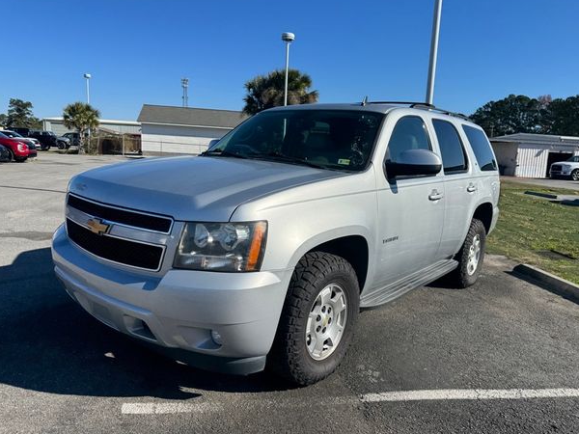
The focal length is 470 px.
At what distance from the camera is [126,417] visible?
2724 millimetres

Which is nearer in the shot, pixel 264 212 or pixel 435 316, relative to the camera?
pixel 264 212

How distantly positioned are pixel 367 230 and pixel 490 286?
327 cm

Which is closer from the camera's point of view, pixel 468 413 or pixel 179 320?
pixel 179 320

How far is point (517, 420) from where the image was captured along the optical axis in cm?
293

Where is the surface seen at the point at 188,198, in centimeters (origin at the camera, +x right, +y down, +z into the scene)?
(-57, -11, 264)

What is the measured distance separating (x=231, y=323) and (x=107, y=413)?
3.27ft

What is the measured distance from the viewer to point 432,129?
176 inches

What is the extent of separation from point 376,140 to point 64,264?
243cm

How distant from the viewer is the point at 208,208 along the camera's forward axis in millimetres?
2550

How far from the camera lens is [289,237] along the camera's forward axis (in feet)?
8.82

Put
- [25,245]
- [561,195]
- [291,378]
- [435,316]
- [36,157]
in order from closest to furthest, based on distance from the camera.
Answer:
1. [291,378]
2. [435,316]
3. [25,245]
4. [561,195]
5. [36,157]

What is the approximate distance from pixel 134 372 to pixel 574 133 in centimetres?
8534

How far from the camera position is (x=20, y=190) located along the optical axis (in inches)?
470

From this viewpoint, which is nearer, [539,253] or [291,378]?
[291,378]

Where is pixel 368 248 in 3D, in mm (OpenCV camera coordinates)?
(570, 227, 3385)

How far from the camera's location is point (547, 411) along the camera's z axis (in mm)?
3069

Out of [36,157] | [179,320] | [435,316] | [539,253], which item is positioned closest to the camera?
[179,320]

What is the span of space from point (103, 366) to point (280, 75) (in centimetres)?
2702

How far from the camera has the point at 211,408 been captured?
113 inches

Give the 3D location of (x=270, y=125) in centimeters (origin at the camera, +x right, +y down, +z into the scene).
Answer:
(-17, -85, 435)

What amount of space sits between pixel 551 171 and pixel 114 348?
38873 mm

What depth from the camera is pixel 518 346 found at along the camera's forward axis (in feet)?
13.4
